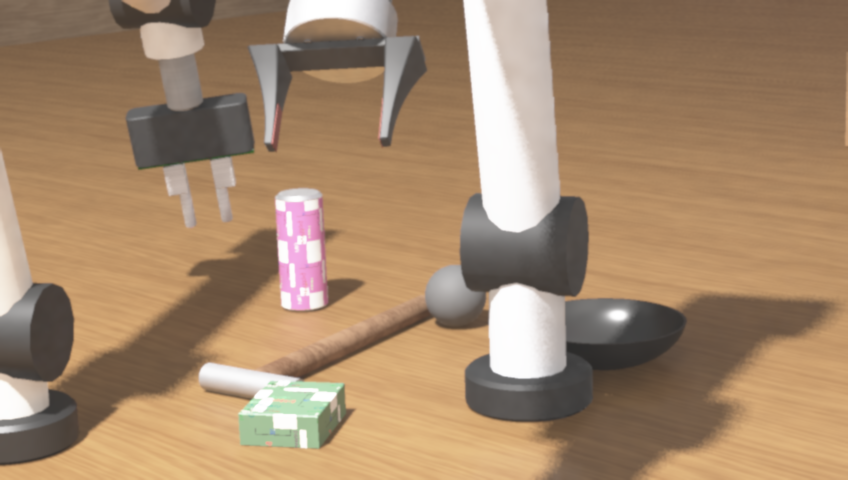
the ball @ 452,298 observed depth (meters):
1.71
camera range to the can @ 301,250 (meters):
1.80
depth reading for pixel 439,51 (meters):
4.20
